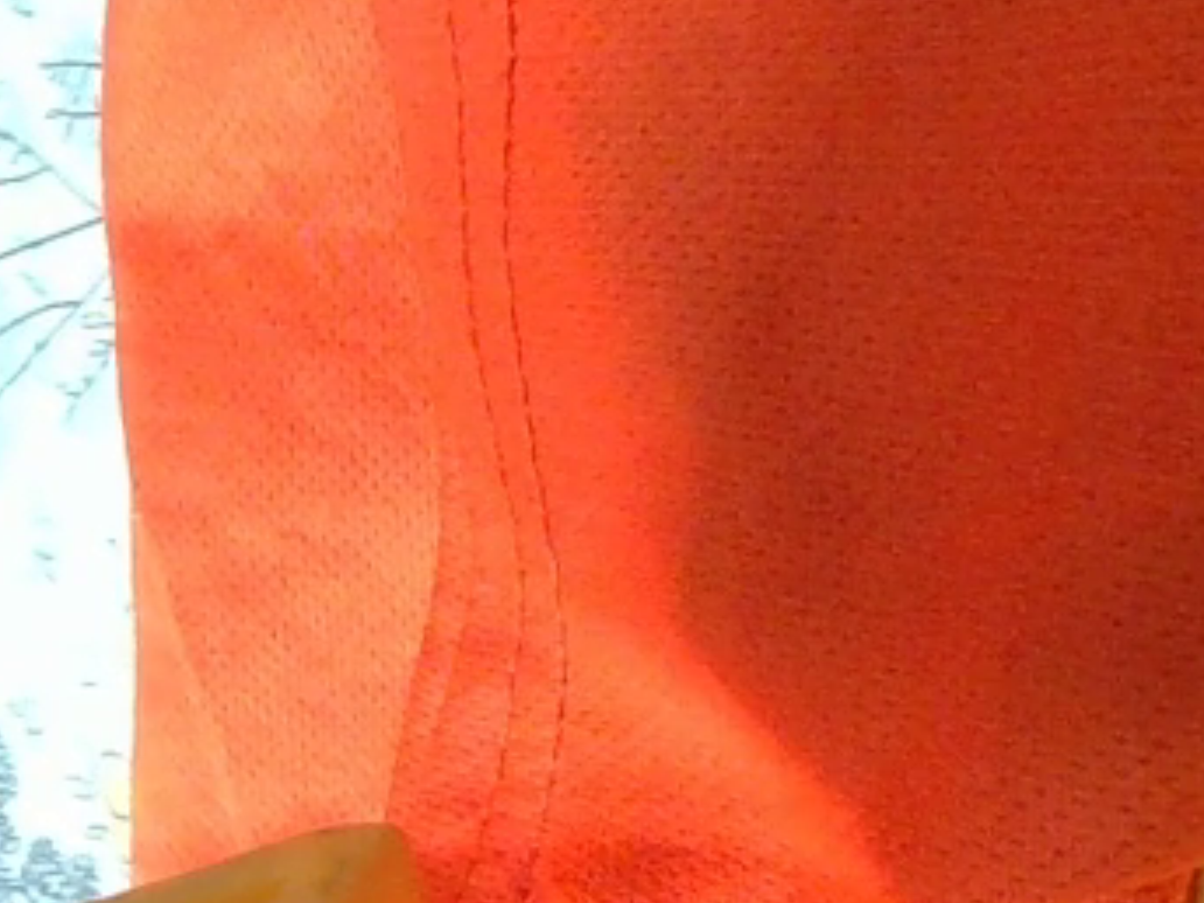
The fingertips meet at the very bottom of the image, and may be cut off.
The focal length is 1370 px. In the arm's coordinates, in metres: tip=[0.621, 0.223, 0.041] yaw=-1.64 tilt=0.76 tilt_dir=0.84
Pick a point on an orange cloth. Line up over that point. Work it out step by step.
Orange cloth: at (1009, 194)
Going straight down, the gripper lands at: (815, 880)
Error right in the picture ≈ 0.015 m
Error up in the picture ≈ 0.045 m
Picture right, in the arm's axes = (cos(yaw), sin(yaw)) = (cos(-1.64), sin(-1.64)) = (-0.069, -0.998)
Picture up, in the arm's axes = (-sin(yaw), cos(yaw)) = (0.998, -0.069)
Move = error right × picture right + error up × picture up = 0.015 × (-0.069, -0.998) + 0.045 × (0.998, -0.069) = (0.044, -0.018) m
Target = tip + move = (0.621, 0.223) + (0.044, -0.018) = (0.665, 0.205) m
Length of the move = √(0.044² + (-0.018)²) = 0.048 m
Lined up already (within 0.02 m)? 0.048 ≥ 0.02, so no
